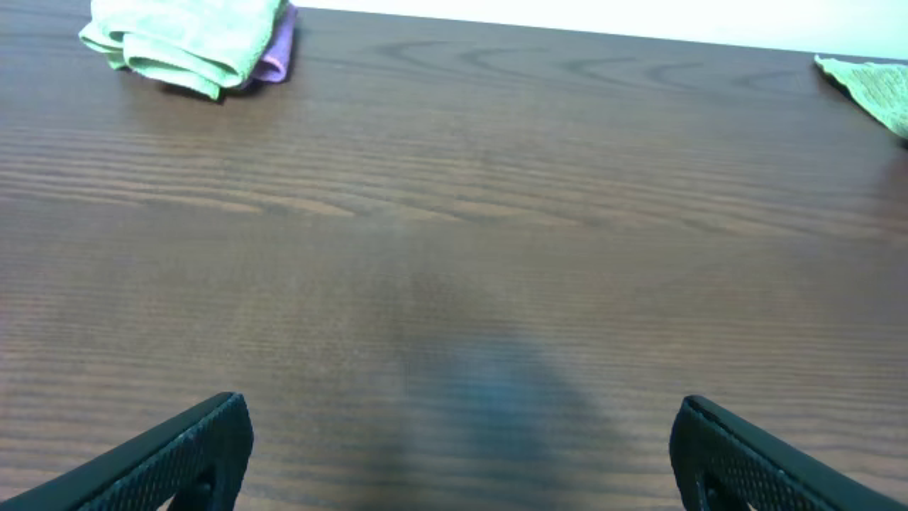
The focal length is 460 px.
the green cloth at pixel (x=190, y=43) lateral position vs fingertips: Left 21 cm
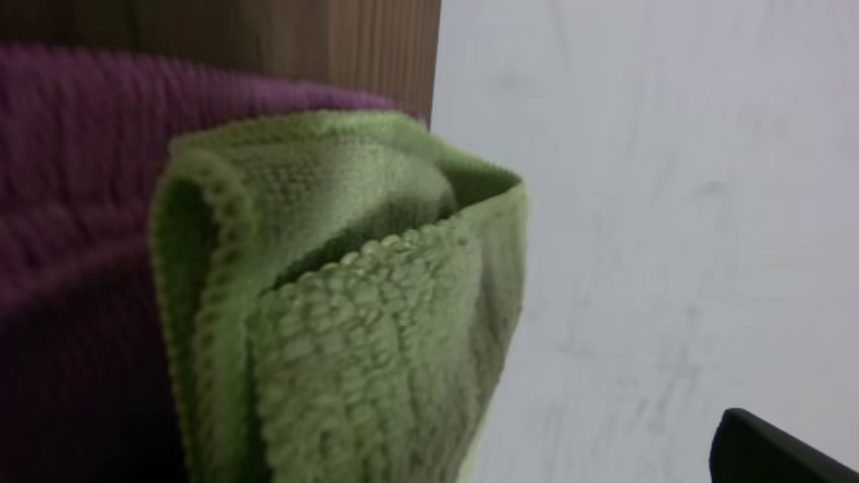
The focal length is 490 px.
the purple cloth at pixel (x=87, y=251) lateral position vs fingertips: Left 7 cm
